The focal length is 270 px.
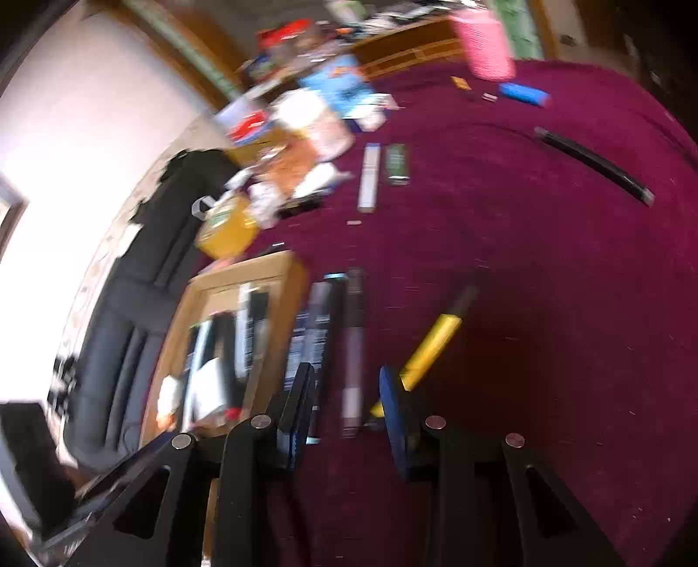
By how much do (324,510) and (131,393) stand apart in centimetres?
116.7

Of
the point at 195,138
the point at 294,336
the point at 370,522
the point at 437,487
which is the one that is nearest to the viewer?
the point at 437,487

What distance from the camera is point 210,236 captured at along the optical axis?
36.1 cm

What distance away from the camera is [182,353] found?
32.4cm

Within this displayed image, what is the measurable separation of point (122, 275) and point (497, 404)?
1335 mm

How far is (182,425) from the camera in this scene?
240 mm

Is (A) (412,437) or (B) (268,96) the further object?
(B) (268,96)

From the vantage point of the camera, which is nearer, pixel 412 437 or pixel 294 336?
pixel 412 437

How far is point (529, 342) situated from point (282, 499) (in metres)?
0.223

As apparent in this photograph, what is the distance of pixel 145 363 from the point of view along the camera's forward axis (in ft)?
2.960

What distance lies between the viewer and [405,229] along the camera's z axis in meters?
0.242

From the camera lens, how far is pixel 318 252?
0.289 metres

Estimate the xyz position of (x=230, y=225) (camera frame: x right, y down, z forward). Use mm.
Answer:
(-169, -111, 359)

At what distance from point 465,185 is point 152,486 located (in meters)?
0.298

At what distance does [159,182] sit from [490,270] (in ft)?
5.285

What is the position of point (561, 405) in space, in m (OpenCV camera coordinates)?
(0.133, 0.065, 0.114)

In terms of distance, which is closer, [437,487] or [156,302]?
[437,487]

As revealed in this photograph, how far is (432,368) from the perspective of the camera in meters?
0.172

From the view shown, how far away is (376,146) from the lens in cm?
33.4

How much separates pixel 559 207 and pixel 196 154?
5.210 feet

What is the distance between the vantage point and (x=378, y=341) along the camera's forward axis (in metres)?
0.203

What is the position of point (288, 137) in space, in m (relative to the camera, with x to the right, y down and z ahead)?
(-0.078, -0.222, 0.311)

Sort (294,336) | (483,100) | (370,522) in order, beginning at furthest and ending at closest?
1. (483,100)
2. (294,336)
3. (370,522)
